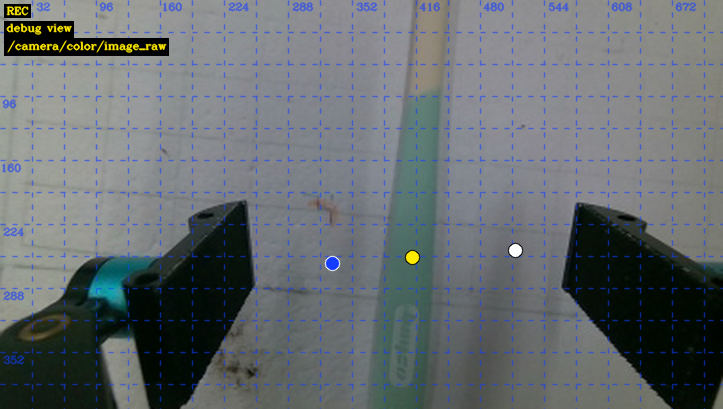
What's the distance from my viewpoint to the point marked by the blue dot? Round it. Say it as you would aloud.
Twelve centimetres.
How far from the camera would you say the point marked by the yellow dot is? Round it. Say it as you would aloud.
Twelve centimetres.
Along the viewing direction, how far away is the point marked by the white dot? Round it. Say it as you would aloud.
Twelve centimetres.
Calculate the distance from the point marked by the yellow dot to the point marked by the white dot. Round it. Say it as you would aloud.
Three centimetres.
